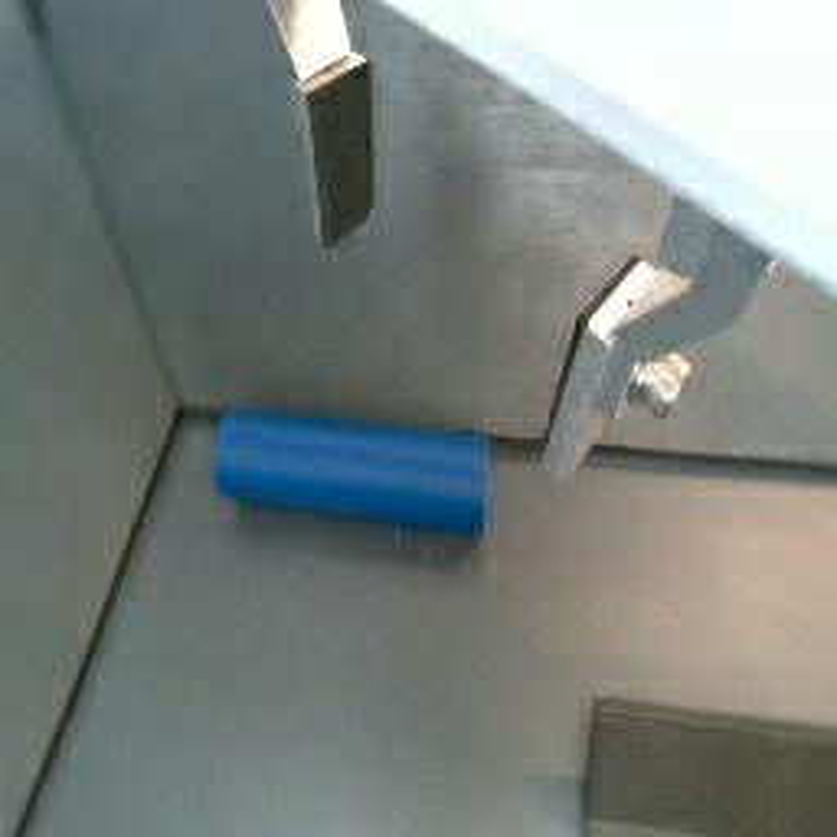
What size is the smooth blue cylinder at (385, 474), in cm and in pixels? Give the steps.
Physical span ≈ 14.6 cm
Endpoints: (218, 453), (487, 487)
Span in pixels = √((487 - 218)² + (487 - 453)²) = 271 px
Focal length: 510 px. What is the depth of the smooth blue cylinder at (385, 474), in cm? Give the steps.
Distance from the camera = focal length · physical span / span in pixels = 510 · 14.6 / 271 = 27.5 cm
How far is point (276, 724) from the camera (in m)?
0.247
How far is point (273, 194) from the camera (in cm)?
31.2
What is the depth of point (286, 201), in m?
0.311
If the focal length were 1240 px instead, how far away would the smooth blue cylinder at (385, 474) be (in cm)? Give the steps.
Distance from the camera = focal length · physical span / span in pixels = 1240 · 14.6 / 271 = 66.8 cm
